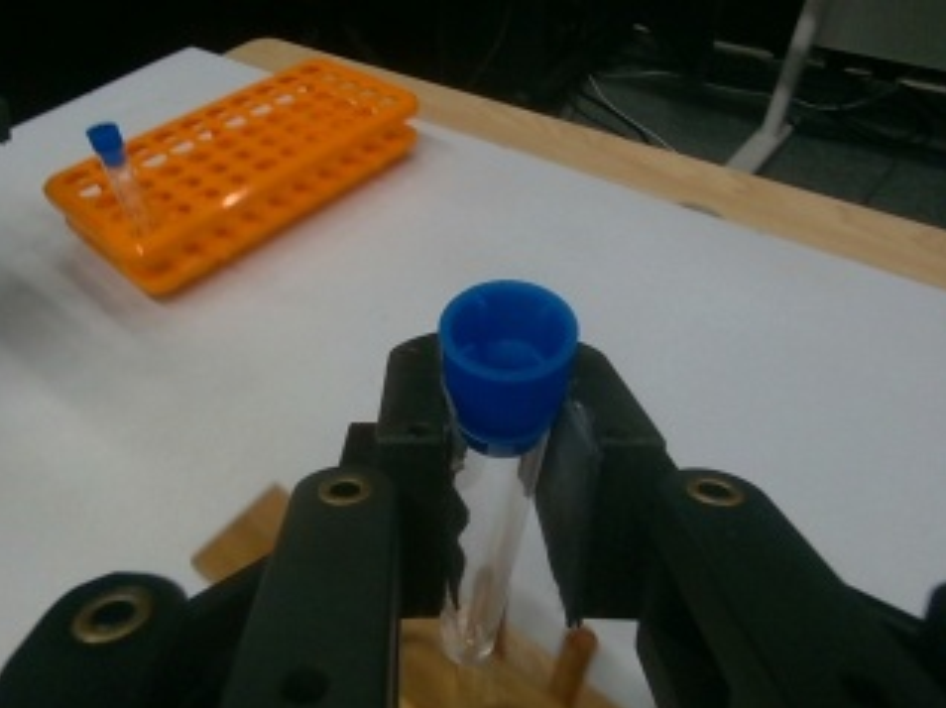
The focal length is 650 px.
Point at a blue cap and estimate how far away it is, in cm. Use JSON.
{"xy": [507, 358], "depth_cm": 8.7}
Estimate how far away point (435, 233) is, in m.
0.440
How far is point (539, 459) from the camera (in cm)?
9.1
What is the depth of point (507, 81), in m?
1.650
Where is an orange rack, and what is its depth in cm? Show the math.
Position in the image: (248, 165)
Endpoints: (91, 245), (402, 90)
Size in the image = sqrt((402 - 91)^2 + (245 - 90)^2) = 347 px
Real size: about 24.5 cm
Depth = focal length * real size / size in the image = 650 * 24.5 / 347 = 45.9 cm
